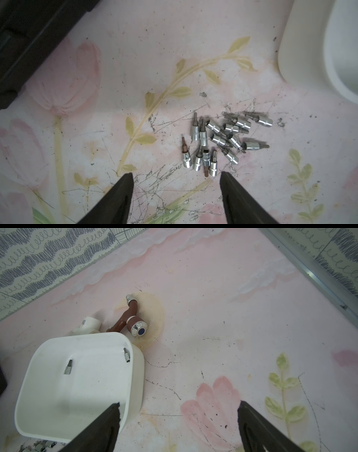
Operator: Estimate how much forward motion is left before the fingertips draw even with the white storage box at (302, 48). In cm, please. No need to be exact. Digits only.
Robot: 6
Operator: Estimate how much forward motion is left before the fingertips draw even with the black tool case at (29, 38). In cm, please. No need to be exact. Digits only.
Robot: 7
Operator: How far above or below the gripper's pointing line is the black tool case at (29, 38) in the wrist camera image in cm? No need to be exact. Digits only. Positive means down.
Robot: -9
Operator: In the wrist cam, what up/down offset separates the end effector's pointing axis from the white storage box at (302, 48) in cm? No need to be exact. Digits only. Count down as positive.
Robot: -8
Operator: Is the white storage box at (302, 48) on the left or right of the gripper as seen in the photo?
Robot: right
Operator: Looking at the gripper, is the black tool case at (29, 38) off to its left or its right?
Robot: left
